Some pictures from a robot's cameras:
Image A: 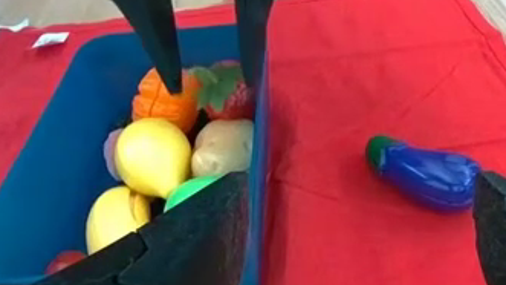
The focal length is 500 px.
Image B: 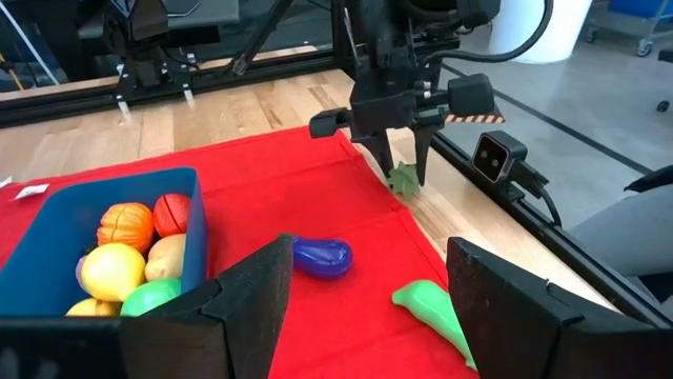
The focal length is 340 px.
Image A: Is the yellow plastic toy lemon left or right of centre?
Left
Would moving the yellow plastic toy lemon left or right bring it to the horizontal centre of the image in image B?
Right
